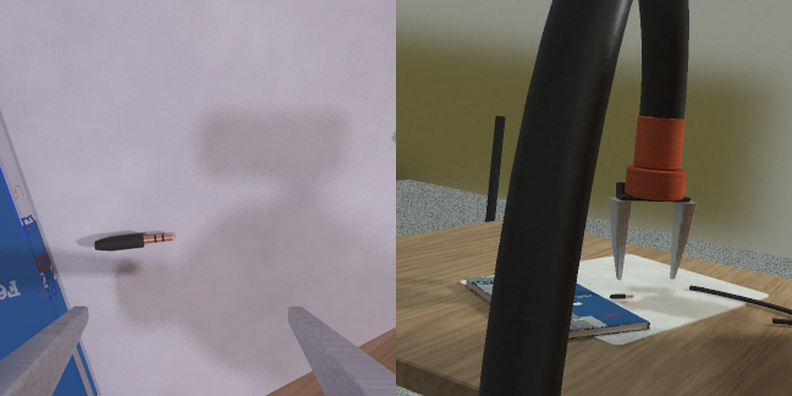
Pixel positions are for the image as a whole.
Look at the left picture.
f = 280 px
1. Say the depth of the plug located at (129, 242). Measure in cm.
12.4 centimetres
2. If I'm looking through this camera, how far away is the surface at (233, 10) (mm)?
118 millimetres
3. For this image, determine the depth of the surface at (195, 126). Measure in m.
0.125 metres
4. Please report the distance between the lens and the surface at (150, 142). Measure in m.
0.124 metres
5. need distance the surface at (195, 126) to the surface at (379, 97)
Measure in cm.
8.3 centimetres
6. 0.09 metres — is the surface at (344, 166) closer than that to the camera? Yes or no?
no
